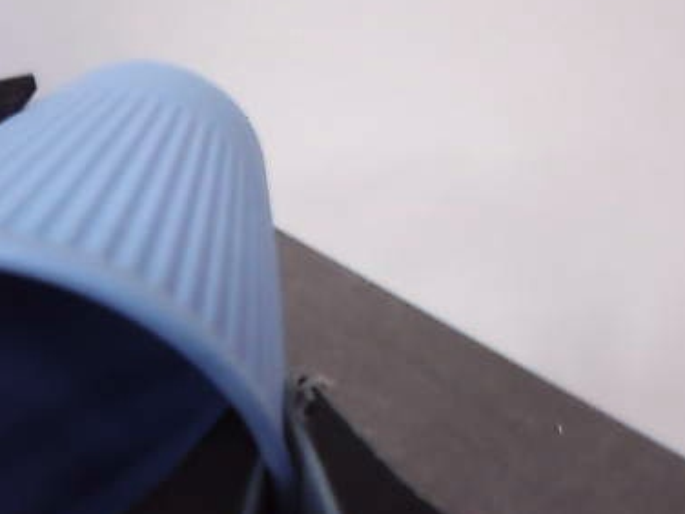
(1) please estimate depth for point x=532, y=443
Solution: 77.3 cm
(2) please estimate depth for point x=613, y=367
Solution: 80.6 cm
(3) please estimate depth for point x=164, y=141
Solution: 14.0 cm
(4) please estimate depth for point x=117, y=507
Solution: 16.3 cm
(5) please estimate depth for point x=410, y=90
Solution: 83.3 cm
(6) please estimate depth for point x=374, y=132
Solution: 88.4 cm
